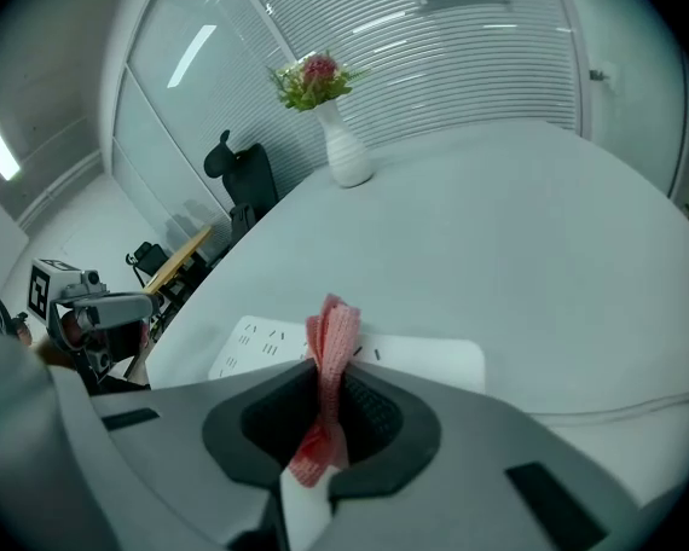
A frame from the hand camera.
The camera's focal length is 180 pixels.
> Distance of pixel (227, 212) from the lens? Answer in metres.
Around 1.324m.
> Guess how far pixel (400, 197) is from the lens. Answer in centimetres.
30.3cm, roughly.
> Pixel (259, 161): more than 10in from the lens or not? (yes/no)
yes
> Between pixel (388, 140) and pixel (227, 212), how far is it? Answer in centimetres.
Around 135.9cm.
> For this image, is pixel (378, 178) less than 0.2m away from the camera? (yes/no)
no
